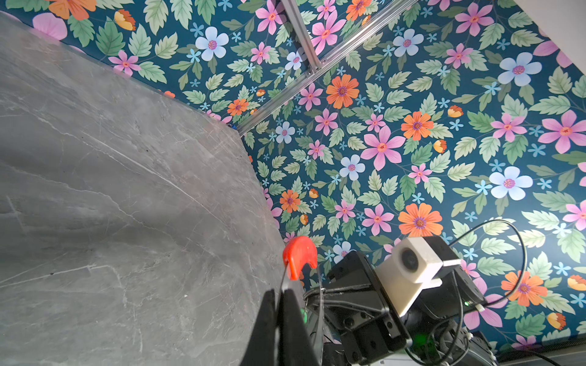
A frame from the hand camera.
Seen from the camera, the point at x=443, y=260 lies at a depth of 0.185 metres.
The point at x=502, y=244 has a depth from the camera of 0.571 metres.
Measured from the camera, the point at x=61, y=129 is 0.315 metres away.
